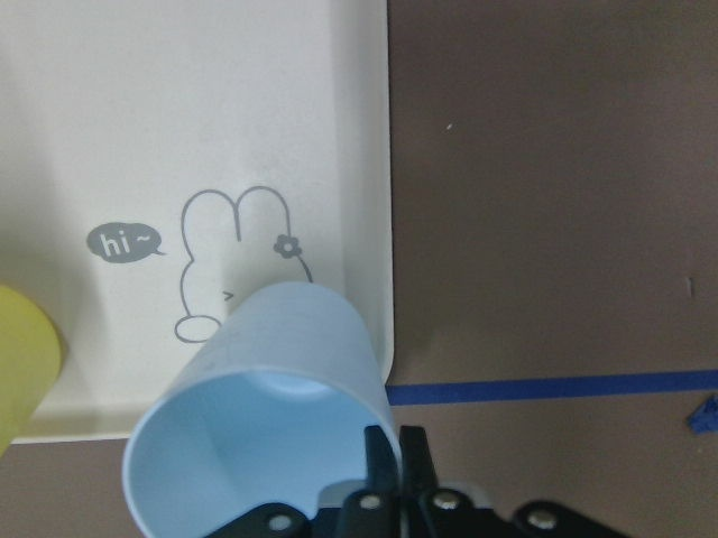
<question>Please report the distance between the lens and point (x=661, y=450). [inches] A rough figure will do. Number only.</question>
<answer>10</answer>
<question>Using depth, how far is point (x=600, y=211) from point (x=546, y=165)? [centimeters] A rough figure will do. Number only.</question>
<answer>3</answer>
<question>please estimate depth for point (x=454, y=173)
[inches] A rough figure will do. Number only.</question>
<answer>8</answer>
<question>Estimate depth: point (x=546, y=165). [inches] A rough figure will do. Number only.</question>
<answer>8</answer>
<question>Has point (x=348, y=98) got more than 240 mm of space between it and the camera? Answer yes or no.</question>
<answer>no</answer>
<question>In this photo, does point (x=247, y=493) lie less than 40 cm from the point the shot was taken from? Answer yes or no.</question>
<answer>yes</answer>
